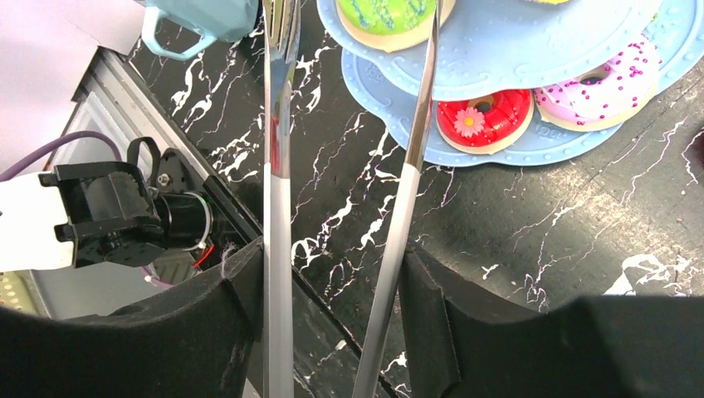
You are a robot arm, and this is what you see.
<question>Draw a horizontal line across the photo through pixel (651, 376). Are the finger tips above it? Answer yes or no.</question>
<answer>Yes</answer>
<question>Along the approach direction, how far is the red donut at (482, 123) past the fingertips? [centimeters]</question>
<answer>11.6 cm</answer>
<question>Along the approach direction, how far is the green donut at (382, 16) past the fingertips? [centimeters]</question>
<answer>10.6 cm</answer>
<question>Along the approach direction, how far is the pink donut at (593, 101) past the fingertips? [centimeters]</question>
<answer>10.4 cm</answer>
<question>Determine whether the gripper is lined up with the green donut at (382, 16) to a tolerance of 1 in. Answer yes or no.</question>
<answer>No</answer>
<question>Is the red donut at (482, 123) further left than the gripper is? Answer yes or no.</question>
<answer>No</answer>
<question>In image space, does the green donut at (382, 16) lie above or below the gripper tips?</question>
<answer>Above</answer>
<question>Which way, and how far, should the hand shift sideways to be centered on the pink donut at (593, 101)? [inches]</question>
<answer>Right: 6.2 in</answer>
